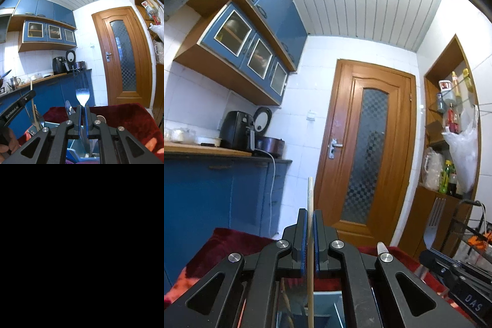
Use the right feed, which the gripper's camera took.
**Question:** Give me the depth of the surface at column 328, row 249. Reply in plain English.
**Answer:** The surface at column 328, row 249 sits 76 millimetres from the camera.

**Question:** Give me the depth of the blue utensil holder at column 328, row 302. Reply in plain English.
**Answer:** The blue utensil holder at column 328, row 302 sits 123 millimetres from the camera.

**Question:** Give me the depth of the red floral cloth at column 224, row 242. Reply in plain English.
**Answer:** The red floral cloth at column 224, row 242 sits 281 millimetres from the camera.

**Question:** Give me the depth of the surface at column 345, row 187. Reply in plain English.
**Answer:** The surface at column 345, row 187 sits 1387 millimetres from the camera.

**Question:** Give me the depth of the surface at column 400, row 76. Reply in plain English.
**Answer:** The surface at column 400, row 76 sits 1343 millimetres from the camera.

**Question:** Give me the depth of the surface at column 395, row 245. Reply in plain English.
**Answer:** The surface at column 395, row 245 sits 1278 millimetres from the camera.

